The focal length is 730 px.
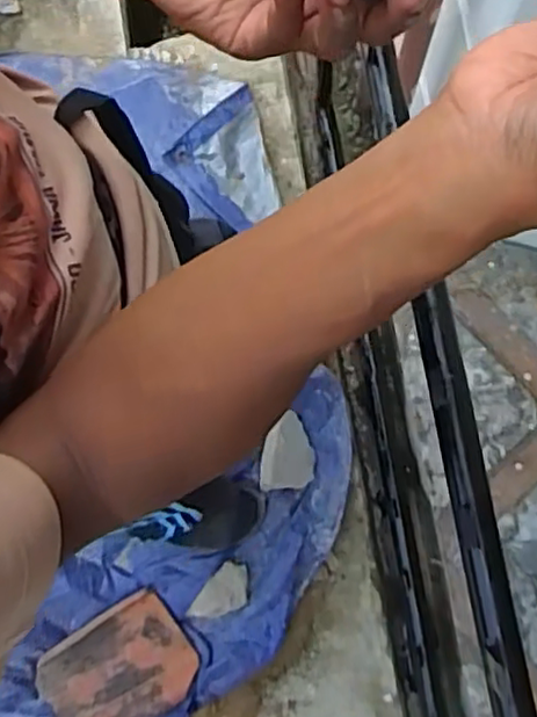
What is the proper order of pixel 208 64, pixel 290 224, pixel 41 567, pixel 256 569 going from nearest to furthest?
pixel 290 224, pixel 41 567, pixel 256 569, pixel 208 64

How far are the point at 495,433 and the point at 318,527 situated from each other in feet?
1.164

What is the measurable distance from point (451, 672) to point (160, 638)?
50.6 centimetres

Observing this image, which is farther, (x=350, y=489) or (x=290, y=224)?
(x=350, y=489)

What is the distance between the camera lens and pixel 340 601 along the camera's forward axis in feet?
4.317

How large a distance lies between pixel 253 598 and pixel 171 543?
168mm

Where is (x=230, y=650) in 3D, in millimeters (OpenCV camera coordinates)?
(-60, 479, 1283)

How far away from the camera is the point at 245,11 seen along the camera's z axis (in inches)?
12.70

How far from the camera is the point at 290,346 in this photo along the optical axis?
0.285 metres

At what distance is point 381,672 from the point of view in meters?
1.291

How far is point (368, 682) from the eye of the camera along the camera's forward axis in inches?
51.05

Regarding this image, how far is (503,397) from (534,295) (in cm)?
20.1

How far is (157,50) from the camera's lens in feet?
5.111

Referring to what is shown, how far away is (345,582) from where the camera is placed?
1.316 meters

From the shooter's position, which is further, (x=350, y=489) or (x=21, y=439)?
(x=350, y=489)

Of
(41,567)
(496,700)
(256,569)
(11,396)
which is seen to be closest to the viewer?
(41,567)

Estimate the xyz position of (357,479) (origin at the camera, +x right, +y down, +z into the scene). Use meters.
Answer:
(0.166, 0.218, 1.366)

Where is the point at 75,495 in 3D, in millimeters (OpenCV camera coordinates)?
(-83, 58, 334)

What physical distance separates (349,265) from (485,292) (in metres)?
1.167

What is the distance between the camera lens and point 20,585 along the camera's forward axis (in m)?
0.299

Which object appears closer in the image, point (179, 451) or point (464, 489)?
point (179, 451)

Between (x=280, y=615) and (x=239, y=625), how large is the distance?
0.070 m

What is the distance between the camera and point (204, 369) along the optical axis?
303 mm
